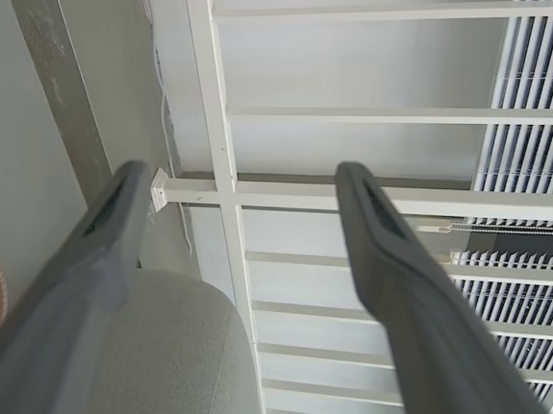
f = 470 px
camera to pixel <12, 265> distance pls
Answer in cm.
Approximately 66.5 centimetres.

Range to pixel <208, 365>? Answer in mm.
656 millimetres, roughly.

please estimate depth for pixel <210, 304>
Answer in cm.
The depth is 72.9 centimetres.

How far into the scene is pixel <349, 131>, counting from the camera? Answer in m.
Depth: 1.129 metres.

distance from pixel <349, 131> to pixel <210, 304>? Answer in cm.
I'd say 58.5 centimetres.

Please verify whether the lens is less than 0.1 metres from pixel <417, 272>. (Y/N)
Y

